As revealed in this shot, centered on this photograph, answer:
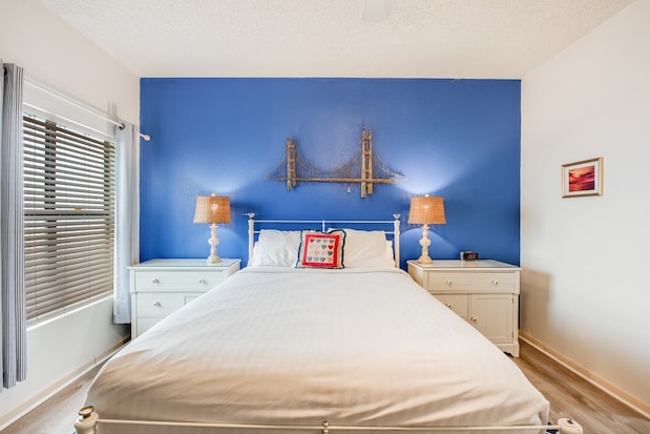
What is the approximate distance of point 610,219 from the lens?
2.10 meters

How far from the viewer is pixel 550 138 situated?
2.66 metres

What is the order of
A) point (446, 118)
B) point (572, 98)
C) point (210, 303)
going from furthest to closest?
point (446, 118), point (572, 98), point (210, 303)

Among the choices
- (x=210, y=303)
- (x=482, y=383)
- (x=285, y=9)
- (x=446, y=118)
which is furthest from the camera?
(x=446, y=118)

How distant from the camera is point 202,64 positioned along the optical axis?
9.02 feet

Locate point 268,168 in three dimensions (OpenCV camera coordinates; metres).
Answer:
(-0.56, -0.47, 3.02)

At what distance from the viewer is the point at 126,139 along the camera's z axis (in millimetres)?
2665

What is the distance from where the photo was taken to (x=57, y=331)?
207 cm

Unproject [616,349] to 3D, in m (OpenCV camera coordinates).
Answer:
(1.93, 0.88, 2.05)

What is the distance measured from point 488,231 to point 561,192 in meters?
0.70

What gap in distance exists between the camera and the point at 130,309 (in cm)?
262

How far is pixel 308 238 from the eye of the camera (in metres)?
2.63

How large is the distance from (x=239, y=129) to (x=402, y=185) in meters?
1.69

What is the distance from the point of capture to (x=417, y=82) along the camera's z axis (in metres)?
3.02

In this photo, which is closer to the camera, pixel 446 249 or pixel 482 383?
pixel 482 383

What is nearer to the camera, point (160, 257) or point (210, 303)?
point (210, 303)

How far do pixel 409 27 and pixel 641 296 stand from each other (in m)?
2.30

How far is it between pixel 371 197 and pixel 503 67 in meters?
1.66

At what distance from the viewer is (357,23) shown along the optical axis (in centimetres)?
215

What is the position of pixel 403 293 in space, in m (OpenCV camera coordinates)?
(0.47, 0.45, 1.83)

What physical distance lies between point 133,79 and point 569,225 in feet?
13.2

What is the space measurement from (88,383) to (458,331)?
8.15 ft
